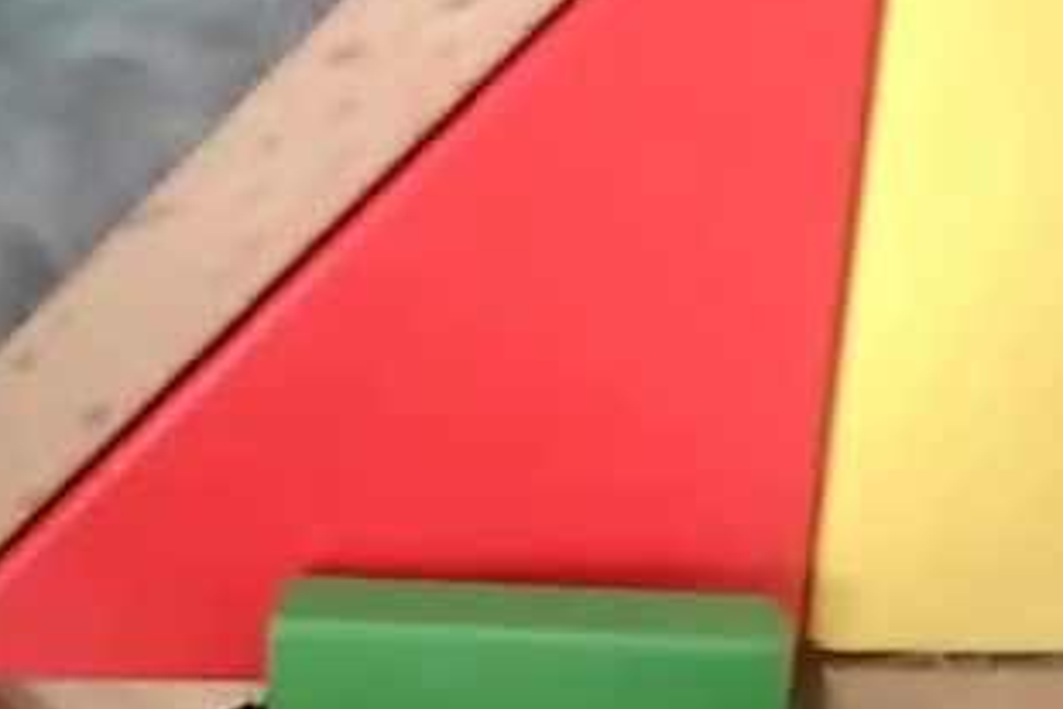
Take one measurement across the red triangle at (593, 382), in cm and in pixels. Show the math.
True size ≈ 4.6 cm
Endpoints: (396, 179), (801, 597)
Size in pixels = sqrt((801 - 396)^2 + (597 - 179)^2) = 582 px
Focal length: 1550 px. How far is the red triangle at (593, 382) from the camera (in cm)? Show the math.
Depth = focal length * true size / size in pixels = 1550 * 4.6 / 582 = 12.3 cm
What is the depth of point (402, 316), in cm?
11.7
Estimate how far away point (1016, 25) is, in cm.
11.1
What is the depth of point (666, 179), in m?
0.114
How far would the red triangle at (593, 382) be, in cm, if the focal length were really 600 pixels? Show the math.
Depth = focal length * true size / size in pixels = 600 * 4.6 / 582 = 4.7 cm
